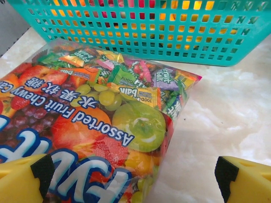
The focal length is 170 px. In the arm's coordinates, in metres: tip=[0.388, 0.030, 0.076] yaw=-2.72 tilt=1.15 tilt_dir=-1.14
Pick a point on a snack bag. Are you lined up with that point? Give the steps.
Snack bag: at (85, 119)
Where the gripper would land if it went straight down: (134, 172)
Offset right in the picture ≈ -0.036 m
Offset up in the picture ≈ 0.035 m
Picture right, in the arm's axes = (cos(yaw), sin(yaw)) = (cos(-2.72), sin(-2.72)) = (-0.912, -0.409)
Picture up, in the arm's axes = (-sin(yaw), cos(yaw)) = (0.409, -0.912)
Move = offset right × picture right + offset up × picture up = -0.036 × (-0.912, -0.409) + 0.035 × (0.409, -0.912) = (0.047, -0.017) m
Goal = tip + move = (0.388, 0.030) + (0.047, -0.017) = (0.435, 0.013) m
Length of the move = √(0.047² + (-0.017)²) = 0.050 m
Lined up (within 0.02 m)? 0.050 ≥ 0.02, so no
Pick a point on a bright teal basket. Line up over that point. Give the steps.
Bright teal basket: at (148, 29)
Where the gripper would land if it went straight down: (134, 172)
Offset right in the picture ≈ 0.017 m
Offset up in the picture ≈ 0.150 m
Picture right, in the arm's axes = (cos(yaw), sin(yaw)) = (cos(-2.72), sin(-2.72)) = (-0.912, -0.409)
Picture up, in the arm's axes = (-sin(yaw), cos(yaw)) = (0.409, -0.912)
Move = offset right × picture right + offset up × picture up = 0.017 × (-0.912, -0.409) + 0.150 × (0.409, -0.912) = (0.046, -0.144) m
Goal = tip + move = (0.388, 0.030) + (0.046, -0.144) = (0.434, -0.114) m
Length of the move = √(0.046² + (-0.144)²) = 0.151 m
Lined up before the move (within 0.02 m)? 0.151 ≥ 0.02, so no
